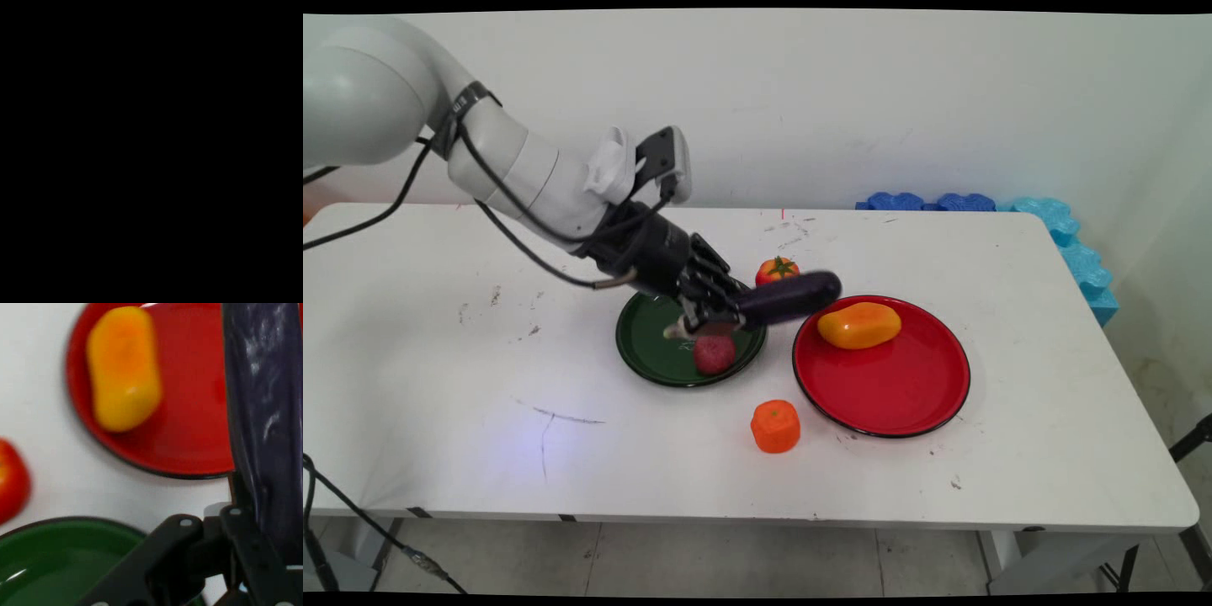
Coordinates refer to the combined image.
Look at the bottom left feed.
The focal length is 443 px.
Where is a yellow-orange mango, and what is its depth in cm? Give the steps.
Location: (122, 368)
Edge pixels: (89, 373), (159, 365)
Size in pixels = sqrt((159 - 89)^2 + (373 - 365)^2) = 70 px
Real size ≈ 6.3 cm
Distance from the camera = focal length * real size / size in pixels = 443 * 6.3 / 70 = 39.9 cm
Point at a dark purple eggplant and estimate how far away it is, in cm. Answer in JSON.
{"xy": [265, 409], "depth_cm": 16.6}
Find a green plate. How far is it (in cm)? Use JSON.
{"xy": [19, 571], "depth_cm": 34.8}
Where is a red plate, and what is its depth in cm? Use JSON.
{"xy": [189, 442], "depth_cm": 40.4}
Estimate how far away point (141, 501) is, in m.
0.388
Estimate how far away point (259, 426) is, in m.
0.166
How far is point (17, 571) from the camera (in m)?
0.347
